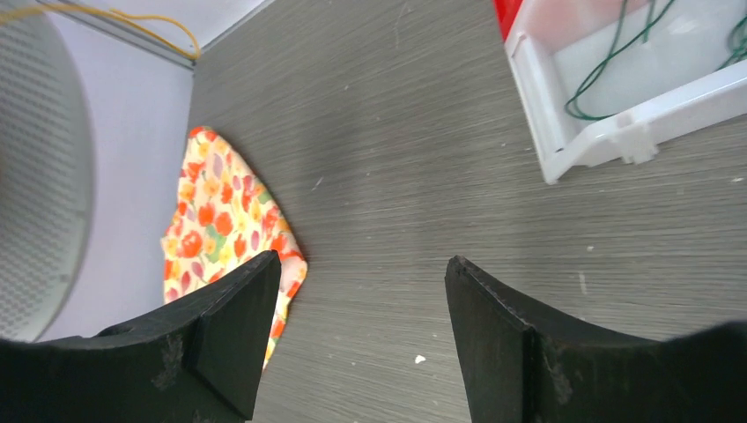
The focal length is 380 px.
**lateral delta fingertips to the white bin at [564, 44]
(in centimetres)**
right: 15.4

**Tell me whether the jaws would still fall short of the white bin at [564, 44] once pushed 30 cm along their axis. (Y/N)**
N

